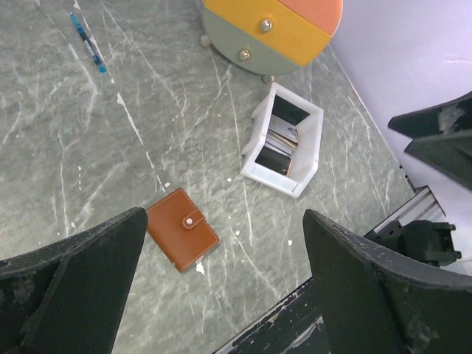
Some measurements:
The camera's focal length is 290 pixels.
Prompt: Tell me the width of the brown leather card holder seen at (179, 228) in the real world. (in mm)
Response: Somewhere near 80 millimetres.

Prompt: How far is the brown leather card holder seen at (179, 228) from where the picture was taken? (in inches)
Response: Roughly 17.0 inches.

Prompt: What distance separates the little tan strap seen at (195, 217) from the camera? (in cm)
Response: About 44.5 centimetres.

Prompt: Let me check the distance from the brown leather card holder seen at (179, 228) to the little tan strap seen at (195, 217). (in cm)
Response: About 3.1 centimetres apart.

